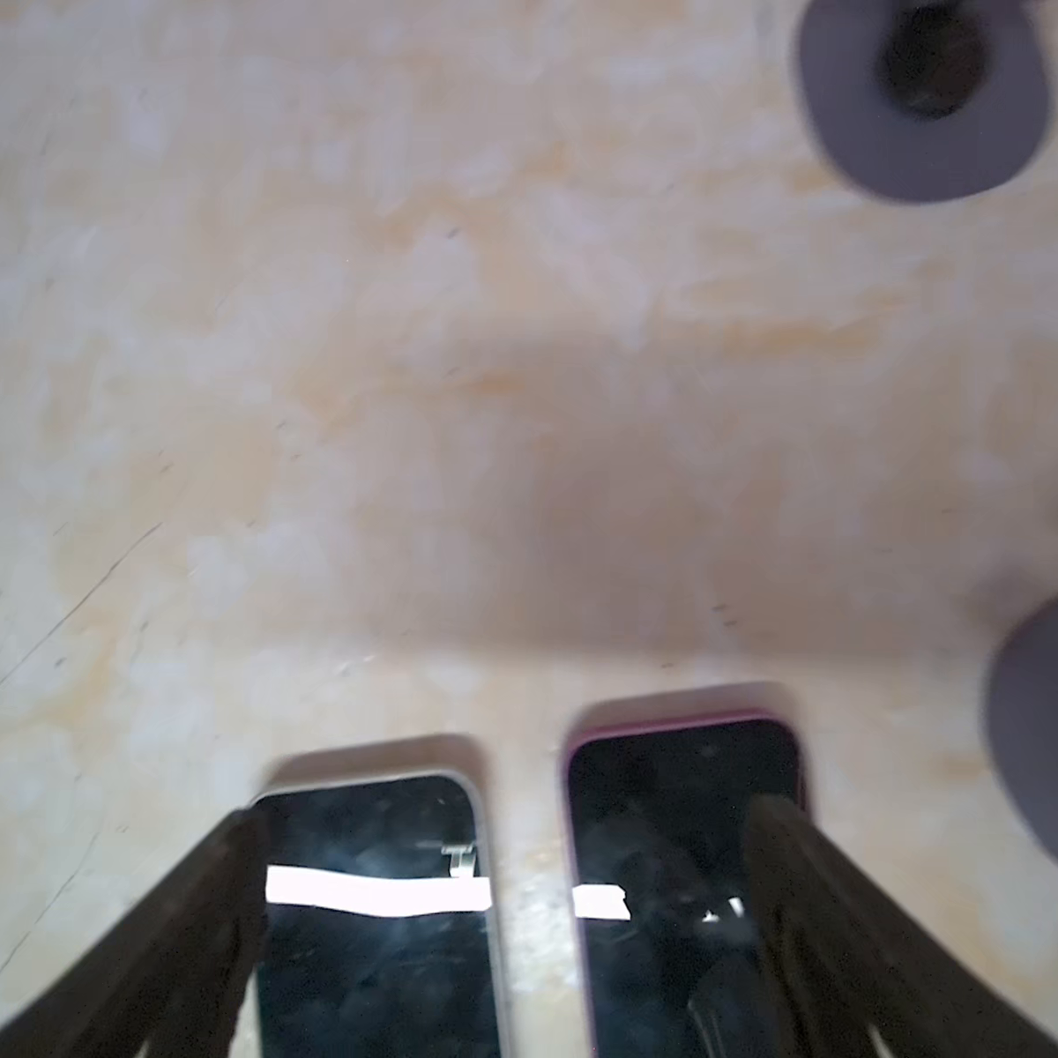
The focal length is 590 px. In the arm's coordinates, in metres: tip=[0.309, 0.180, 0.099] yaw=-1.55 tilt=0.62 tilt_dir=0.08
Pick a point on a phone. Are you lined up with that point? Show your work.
Phone: at (665, 784)
Where the gripper would land if lowered straight down: (518, 745)
Error right in the image ≈ 0.045 m
Error up in the image ≈ -0.009 m
Image right, in the arm's axes = (cos(yaw), sin(yaw)) = (cos(-1.55), sin(-1.55)) = (0.021, -1.000)
Image up, in the arm's axes = (-sin(yaw), cos(yaw)) = (1.000, 0.021)
Move = error right × image right + error up × image up = 0.045 × (0.021, -1.000) + (-0.009) × (1.000, 0.021) = (-0.008, -0.045) m
Goal = tip + move = (0.309, 0.180) + (-0.008, -0.045) = (0.301, 0.135) m
Length of the move = √((-0.008)² + (-0.045)²) = 0.046 m
Lined up (within 0.02 m)? 0.046 ≥ 0.02, so no
